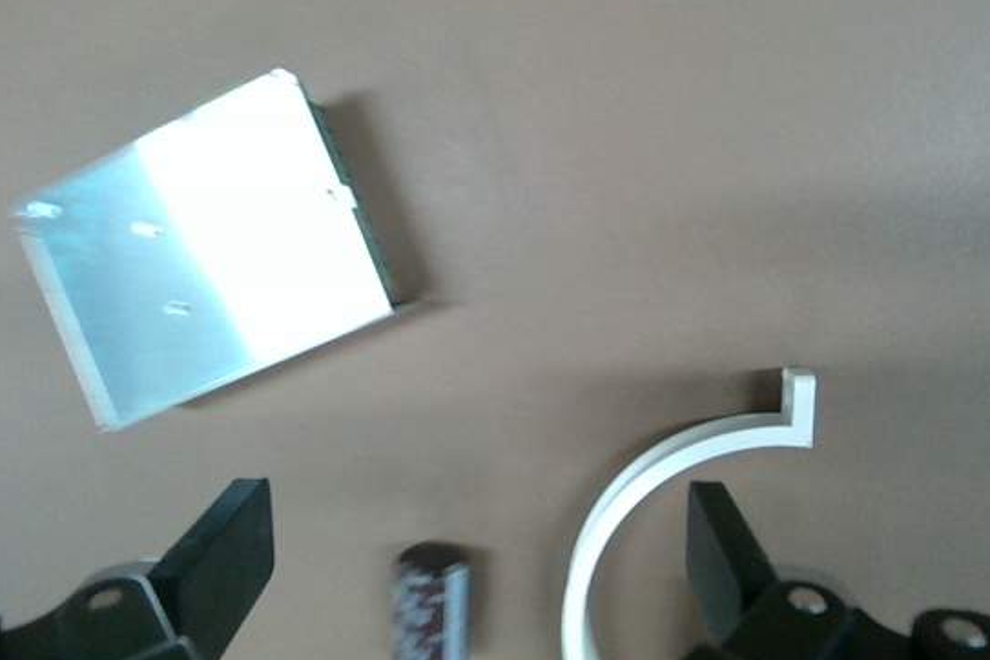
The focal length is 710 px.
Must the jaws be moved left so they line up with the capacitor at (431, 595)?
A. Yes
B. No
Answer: A. Yes
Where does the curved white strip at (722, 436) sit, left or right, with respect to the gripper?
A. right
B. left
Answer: A. right
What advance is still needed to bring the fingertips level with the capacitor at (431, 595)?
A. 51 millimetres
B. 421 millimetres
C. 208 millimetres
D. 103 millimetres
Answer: D. 103 millimetres
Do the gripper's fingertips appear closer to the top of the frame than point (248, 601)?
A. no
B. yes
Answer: B. yes
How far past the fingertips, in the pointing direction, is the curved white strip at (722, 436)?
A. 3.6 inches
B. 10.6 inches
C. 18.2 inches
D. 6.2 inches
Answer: A. 3.6 inches
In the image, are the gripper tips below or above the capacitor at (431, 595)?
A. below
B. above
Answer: B. above
